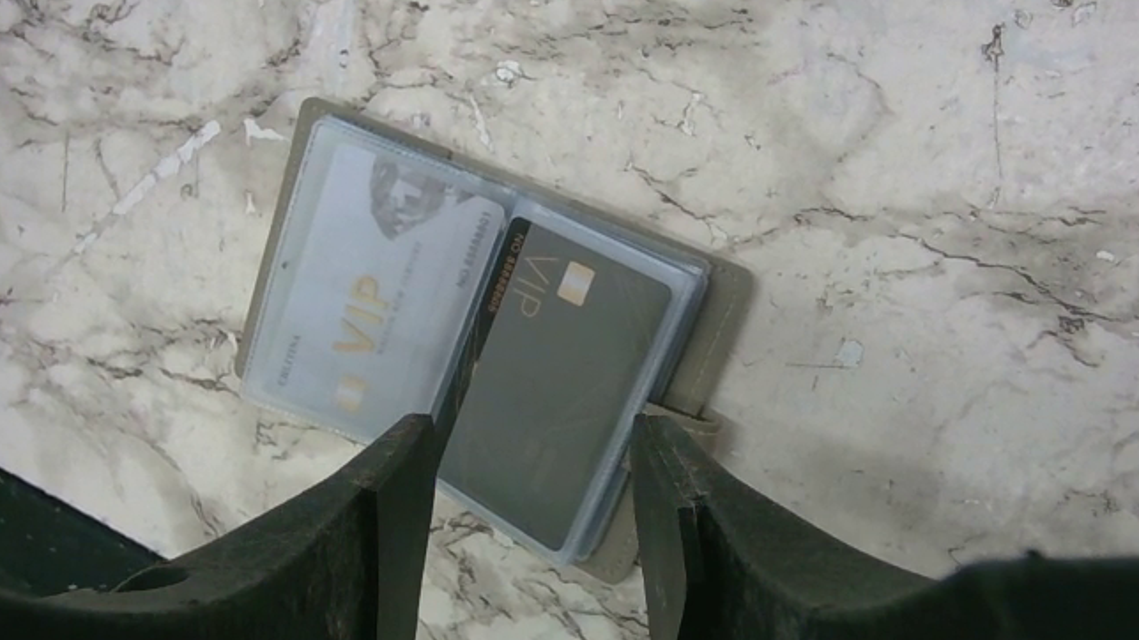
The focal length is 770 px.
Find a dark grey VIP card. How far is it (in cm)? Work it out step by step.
Location: (572, 308)
Edges: (492, 512), (594, 252)
Size in pixels = √((594 − 492)² + (512 − 252)²) = 279 px
Real size ≈ 8.4 cm
Distance from the camera = focal length × real size / size in pixels = 770 × 8.4 / 279 = 23.2 cm
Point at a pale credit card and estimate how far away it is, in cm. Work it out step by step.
Location: (384, 267)
Edges: (320, 417), (414, 163)
Size in pixels = √((414 − 320)² + (417 − 163)²) = 271 px
Real size ≈ 8.7 cm
Distance from the camera = focal length × real size / size in pixels = 770 × 8.7 / 271 = 24.7 cm
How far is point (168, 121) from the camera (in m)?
0.284
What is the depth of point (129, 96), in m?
0.289
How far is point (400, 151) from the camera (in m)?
0.228
